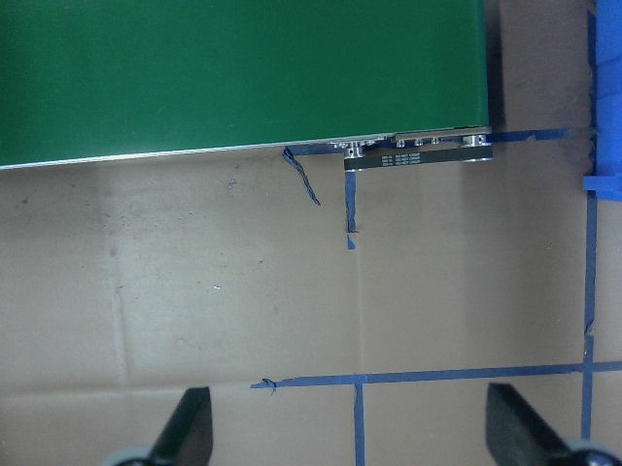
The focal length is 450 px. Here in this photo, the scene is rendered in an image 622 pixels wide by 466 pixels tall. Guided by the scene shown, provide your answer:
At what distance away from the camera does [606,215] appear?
17.58 inches

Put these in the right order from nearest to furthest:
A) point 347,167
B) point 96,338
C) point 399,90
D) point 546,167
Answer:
point 399,90
point 347,167
point 546,167
point 96,338

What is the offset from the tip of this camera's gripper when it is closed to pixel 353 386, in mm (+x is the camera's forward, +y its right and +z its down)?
(313, 30, 104)

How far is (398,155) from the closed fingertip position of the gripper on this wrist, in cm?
26.7

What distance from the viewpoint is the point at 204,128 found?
14.72 inches

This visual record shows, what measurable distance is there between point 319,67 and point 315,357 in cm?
28.4

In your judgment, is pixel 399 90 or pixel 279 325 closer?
pixel 399 90

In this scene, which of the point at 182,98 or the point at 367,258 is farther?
the point at 367,258

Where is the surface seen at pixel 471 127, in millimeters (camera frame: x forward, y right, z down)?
(368, 129, -86)

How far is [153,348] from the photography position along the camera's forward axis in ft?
1.550

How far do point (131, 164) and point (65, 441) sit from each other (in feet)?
1.014

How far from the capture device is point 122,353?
474mm

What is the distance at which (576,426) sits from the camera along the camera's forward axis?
47.4cm

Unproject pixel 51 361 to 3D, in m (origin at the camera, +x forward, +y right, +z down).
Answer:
(0.476, -0.277, 0.136)

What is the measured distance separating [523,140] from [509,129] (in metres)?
0.017

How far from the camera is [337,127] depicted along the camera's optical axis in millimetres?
372

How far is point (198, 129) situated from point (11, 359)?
33.2cm

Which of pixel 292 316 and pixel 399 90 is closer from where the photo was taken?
pixel 399 90

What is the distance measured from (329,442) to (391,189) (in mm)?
274

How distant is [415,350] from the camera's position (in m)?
0.467

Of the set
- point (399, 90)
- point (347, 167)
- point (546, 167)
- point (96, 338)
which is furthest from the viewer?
point (96, 338)

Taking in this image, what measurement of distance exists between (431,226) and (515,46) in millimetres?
188

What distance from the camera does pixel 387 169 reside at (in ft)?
1.462

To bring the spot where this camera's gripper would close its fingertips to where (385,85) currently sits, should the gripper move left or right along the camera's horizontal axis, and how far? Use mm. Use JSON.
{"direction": "right", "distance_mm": 47}

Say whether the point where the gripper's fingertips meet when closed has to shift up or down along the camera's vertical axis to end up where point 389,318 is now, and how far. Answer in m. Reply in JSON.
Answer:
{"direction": "down", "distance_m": 0.031}

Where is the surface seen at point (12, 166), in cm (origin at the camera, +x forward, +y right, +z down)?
(38.3, -25.6, -5.7)

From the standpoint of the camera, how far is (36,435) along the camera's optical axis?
1.597 feet
